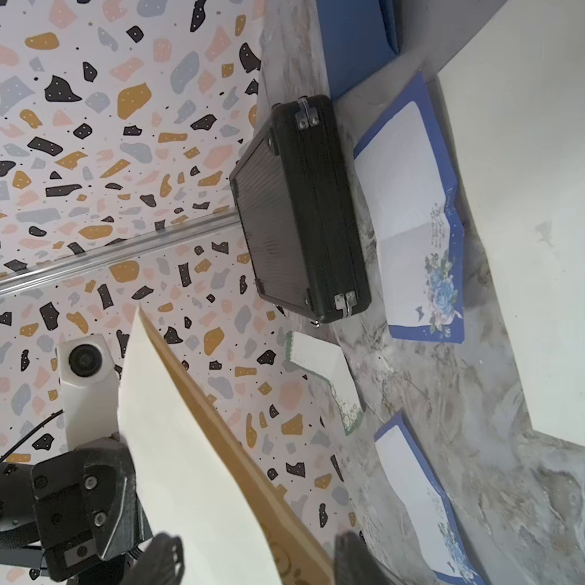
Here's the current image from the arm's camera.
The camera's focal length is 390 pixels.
measured fingertip distance to the orange-tan letter paper at [290, 564]	0.02 m
